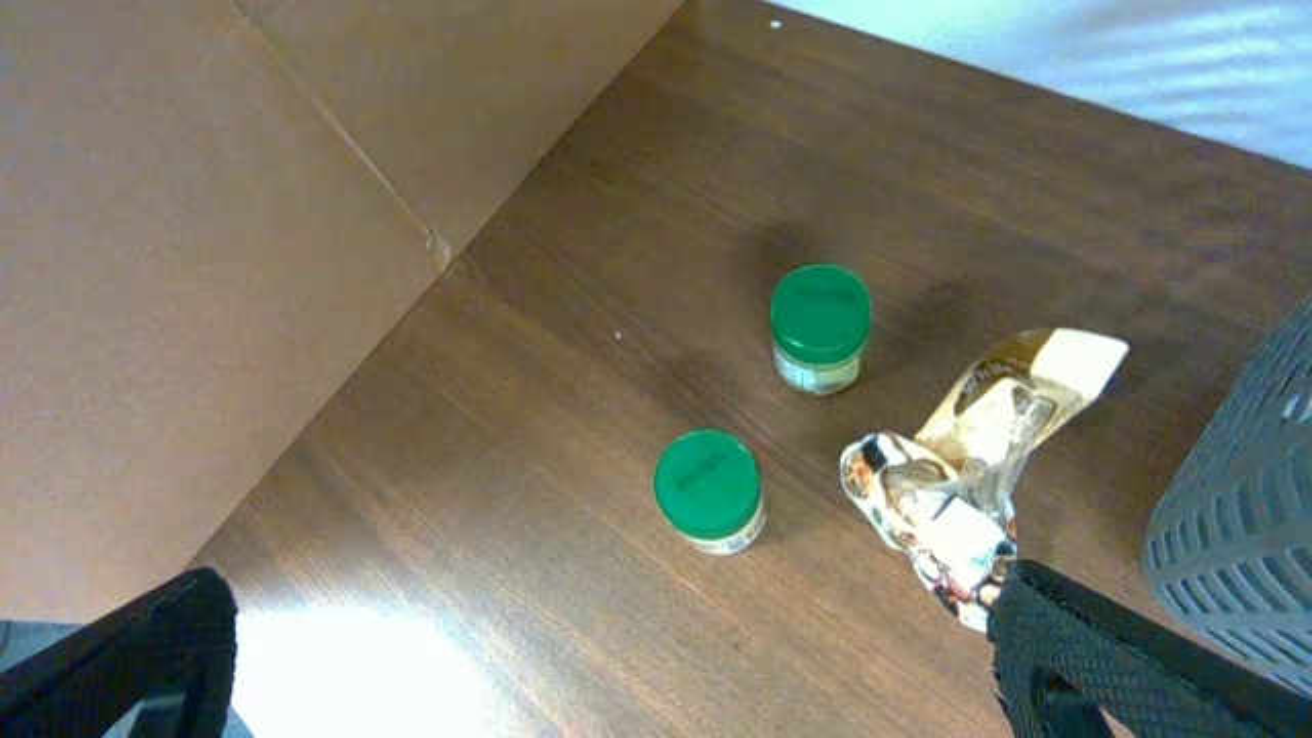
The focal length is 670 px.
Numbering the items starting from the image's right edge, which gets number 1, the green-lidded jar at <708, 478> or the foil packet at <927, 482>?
the foil packet
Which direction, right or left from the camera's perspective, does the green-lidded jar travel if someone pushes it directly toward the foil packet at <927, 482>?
right
